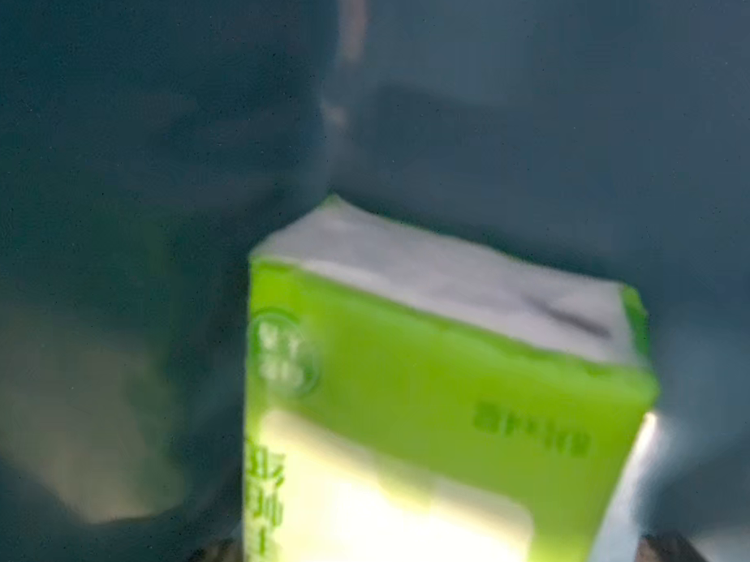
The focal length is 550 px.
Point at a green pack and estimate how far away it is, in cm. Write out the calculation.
Position in the image: (454, 384)
Edge pixels: (247, 388), (596, 530)
Apparent size = sqrt((596 - 247)^2 + (530 - 388)^2) = 377 px
True size: about 4.9 cm
Depth = focal length * true size / apparent size = 550 * 4.9 / 377 = 7.1 cm
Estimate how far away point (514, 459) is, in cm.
6.8
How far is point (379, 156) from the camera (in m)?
0.087
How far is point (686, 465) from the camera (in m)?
0.092
